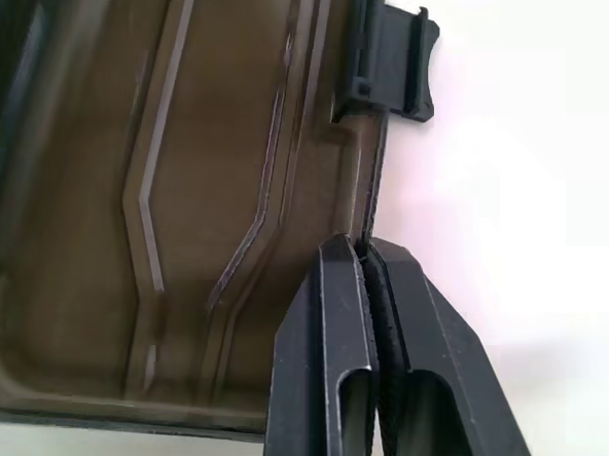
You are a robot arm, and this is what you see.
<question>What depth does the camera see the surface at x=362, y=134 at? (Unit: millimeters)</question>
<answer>about 107 mm</answer>
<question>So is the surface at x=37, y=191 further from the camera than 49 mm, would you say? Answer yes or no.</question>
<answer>yes</answer>
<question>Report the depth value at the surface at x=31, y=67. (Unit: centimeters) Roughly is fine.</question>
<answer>about 9 cm</answer>
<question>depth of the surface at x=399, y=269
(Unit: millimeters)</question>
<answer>about 74 mm</answer>
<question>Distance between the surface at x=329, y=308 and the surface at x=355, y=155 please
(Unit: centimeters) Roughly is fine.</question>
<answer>about 5 cm</answer>
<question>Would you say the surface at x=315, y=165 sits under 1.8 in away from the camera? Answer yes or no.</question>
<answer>no</answer>
